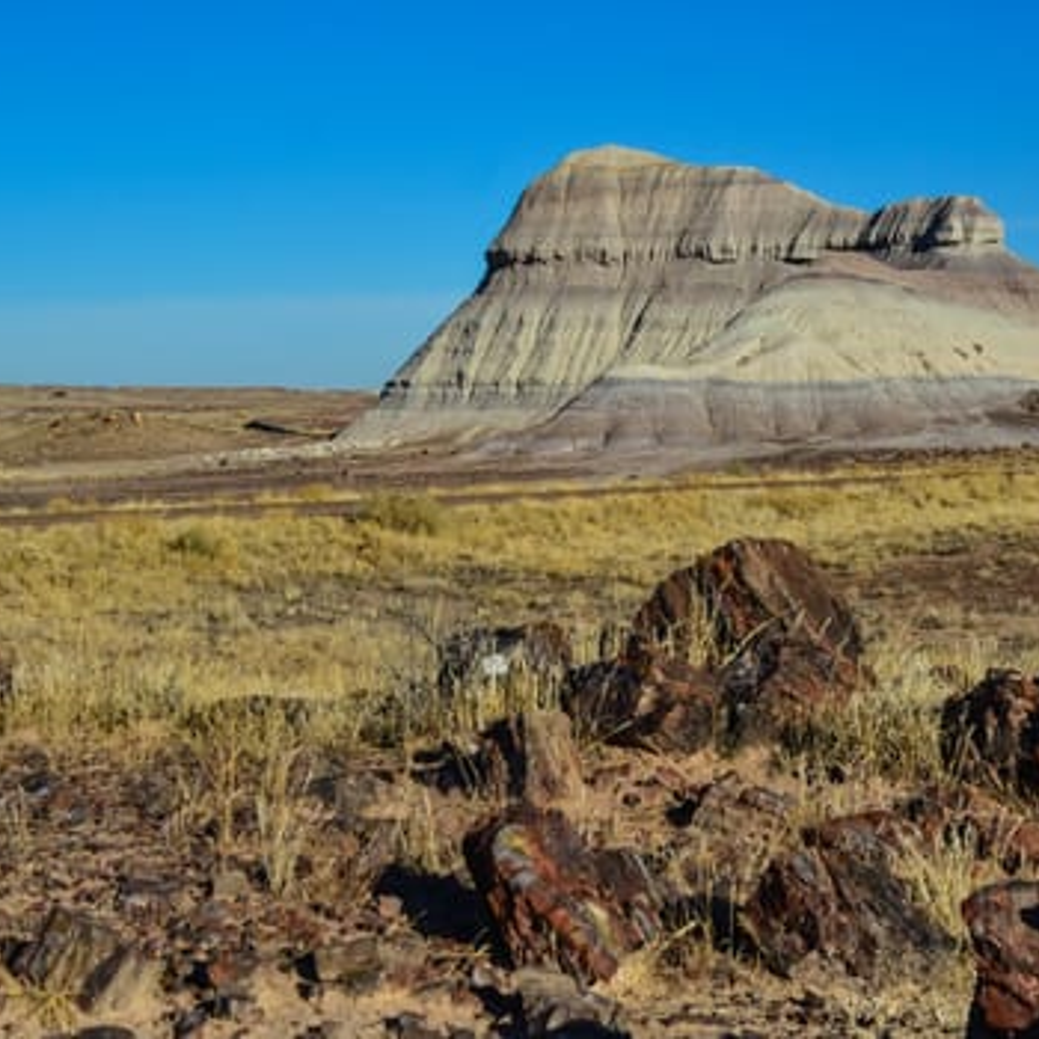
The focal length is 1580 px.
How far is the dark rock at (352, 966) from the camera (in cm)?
476.2
